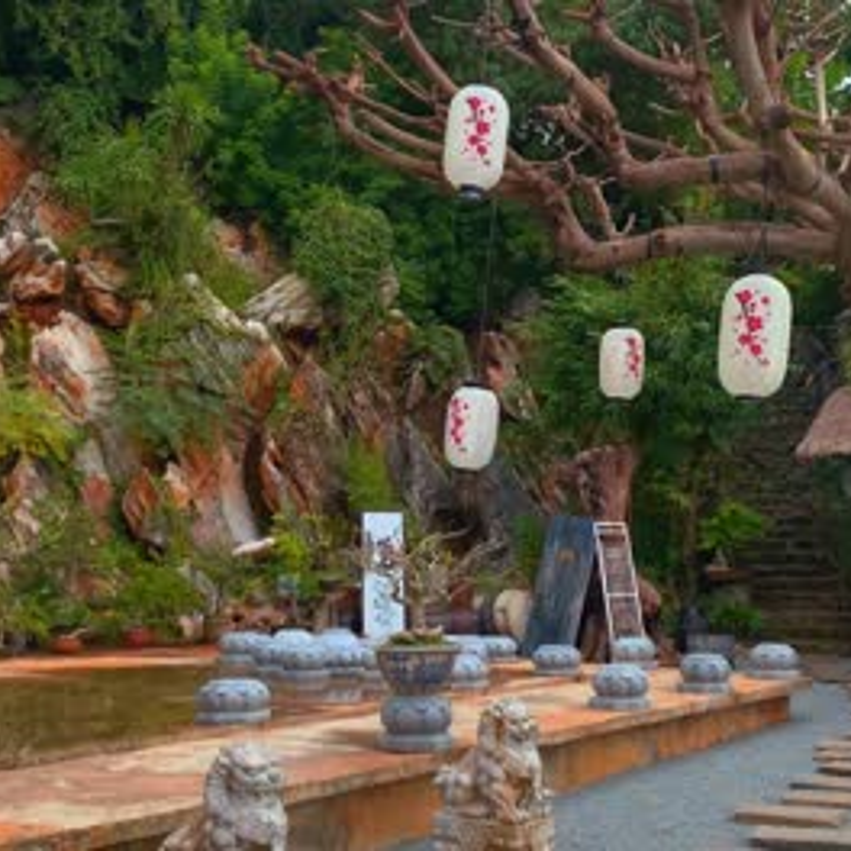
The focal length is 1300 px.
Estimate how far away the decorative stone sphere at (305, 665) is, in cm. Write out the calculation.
Endpoints: (305, 641), (305, 690)
True size ≈ 30.9 cm
Size in the image = 690 - 641 = 49 px
Depth = focal length × true size / size in the image = 1300 × 30.9 / 49 = 819.8 cm
